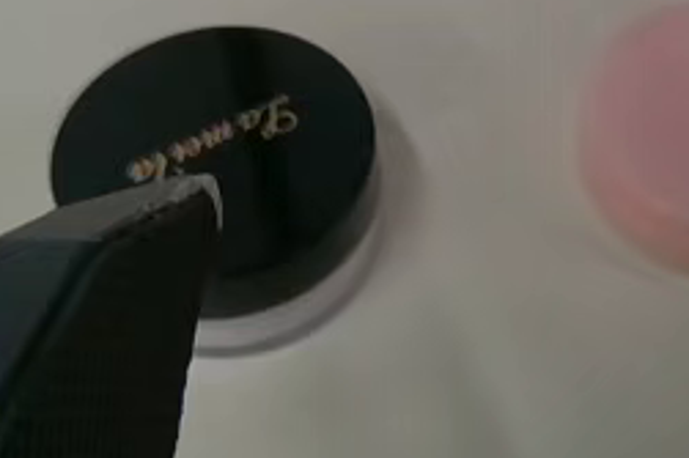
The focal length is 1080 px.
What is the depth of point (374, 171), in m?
0.185
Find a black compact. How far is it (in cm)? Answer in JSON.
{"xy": [256, 111], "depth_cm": 18.6}
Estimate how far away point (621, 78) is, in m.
0.218
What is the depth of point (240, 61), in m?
0.193
